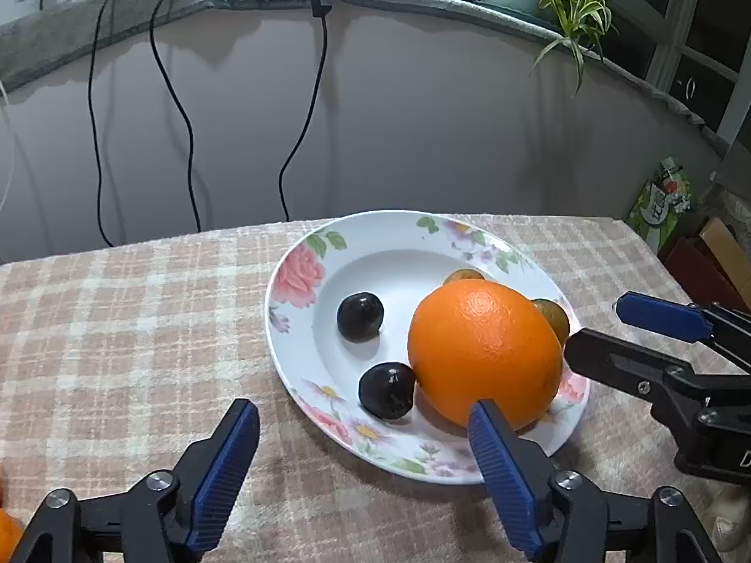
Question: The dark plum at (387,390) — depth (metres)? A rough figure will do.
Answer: 0.16

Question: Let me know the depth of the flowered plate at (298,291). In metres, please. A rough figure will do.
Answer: 0.20

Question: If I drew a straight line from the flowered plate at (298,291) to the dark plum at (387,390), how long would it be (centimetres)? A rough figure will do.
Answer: 7

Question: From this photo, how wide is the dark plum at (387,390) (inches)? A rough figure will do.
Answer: 1

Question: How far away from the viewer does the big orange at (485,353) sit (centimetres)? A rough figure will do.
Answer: 14

